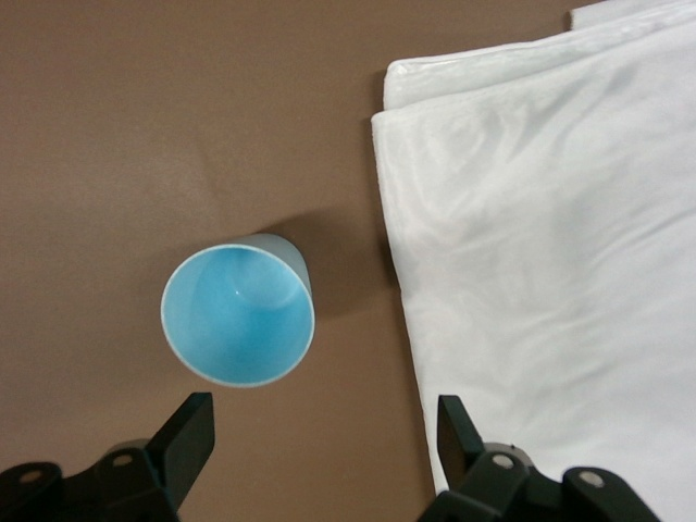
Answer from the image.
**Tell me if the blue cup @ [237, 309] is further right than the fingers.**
No

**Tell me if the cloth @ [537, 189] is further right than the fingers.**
Yes

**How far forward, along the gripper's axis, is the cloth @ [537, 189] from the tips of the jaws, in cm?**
Approximately 11.7 cm.

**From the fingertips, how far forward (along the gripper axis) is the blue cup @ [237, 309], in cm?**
12.5 cm along the approach axis.

